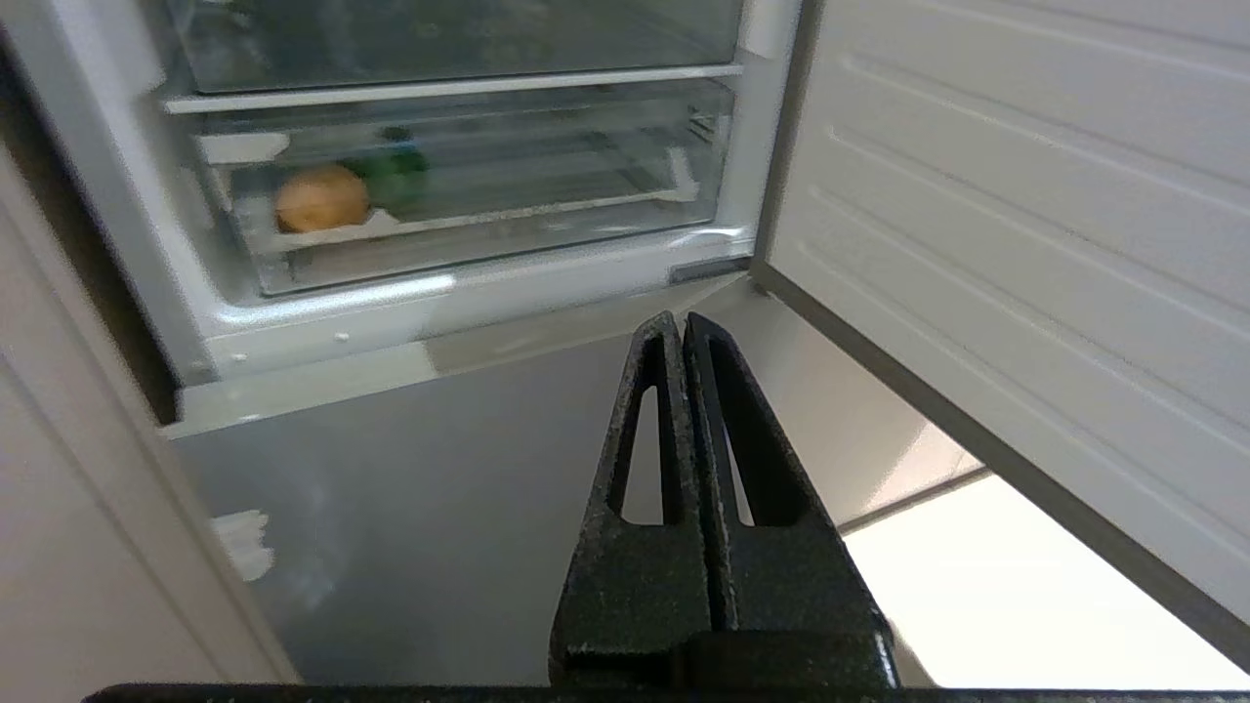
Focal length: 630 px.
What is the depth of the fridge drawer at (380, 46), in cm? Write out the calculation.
Physical size ≈ 38.1 cm
Opposite edges: (183, 46), (734, 46)
Size in the image = 734 - 183 = 551 px
Depth = focal length × physical size / size in the image = 630 × 38.1 / 551 = 43.6 cm
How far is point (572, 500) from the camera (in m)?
0.67
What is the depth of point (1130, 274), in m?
0.33
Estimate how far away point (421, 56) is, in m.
0.44
